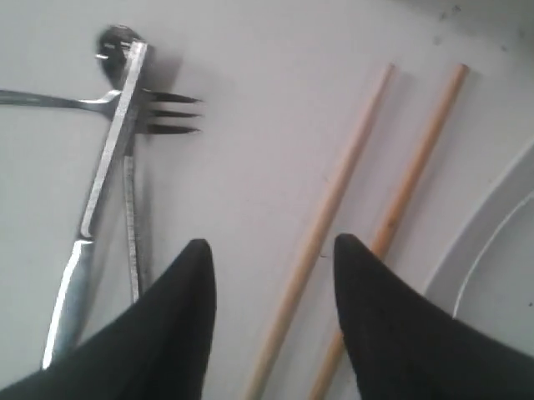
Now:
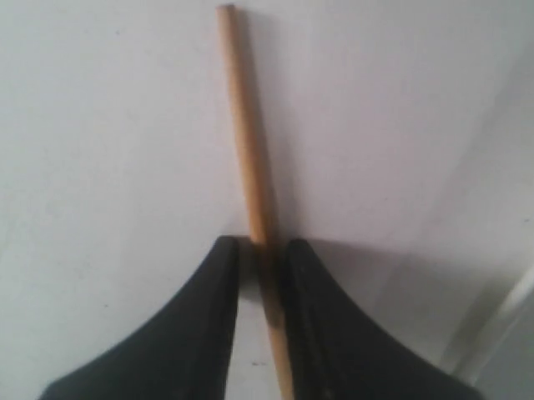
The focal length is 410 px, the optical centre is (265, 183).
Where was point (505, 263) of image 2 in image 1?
[459, 227]
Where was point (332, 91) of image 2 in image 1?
[379, 121]
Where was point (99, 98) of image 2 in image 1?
[269, 107]
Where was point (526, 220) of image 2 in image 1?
[472, 203]
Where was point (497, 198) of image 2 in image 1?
[457, 189]
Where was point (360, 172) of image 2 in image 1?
[387, 163]
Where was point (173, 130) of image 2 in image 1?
[299, 127]
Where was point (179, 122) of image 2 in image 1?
[303, 124]
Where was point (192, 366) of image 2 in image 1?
on the gripper
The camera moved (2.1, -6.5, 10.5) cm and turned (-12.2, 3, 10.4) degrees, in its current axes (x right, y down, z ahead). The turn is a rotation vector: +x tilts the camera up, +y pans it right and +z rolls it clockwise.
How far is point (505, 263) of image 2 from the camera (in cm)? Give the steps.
Same point in image 1: (459, 227)
Lens distortion: small
Corrected for the turn = (459, 227) rotated by (12.2, -3, -10.4) degrees = (432, 106)
Parallax in y = 106 - 263 = -157 px
Pixels from centre = 106 - 183 = -77 px
Depth = (focal length · move down - pixels from centre · move ahead) / parallax = (410 · (-6.5) - (-77) · 10.5) / (-157) = (-2665 - (-808.5)) / (-157) = -1856.5 / (-157) = 11.8 cm
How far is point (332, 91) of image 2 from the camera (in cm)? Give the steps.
Same point in image 1: (379, 121)
Lens distortion: small
Corrected for the turn = (379, 121) rotated by (12.2, -3, -10.4) degrees = (341, 10)
Parallax in y = 10 - 91 = -81 px
Pixels from centre = 10 - 183 = -173 px
Depth = (focal length · move down - pixels from centre · move ahead) / parallax = (410 · (-6.5) - (-173) · 10.5) / (-81) = (-2665 - (-1816.5)) / (-81) = -848.5 / (-81) = 10.5 cm
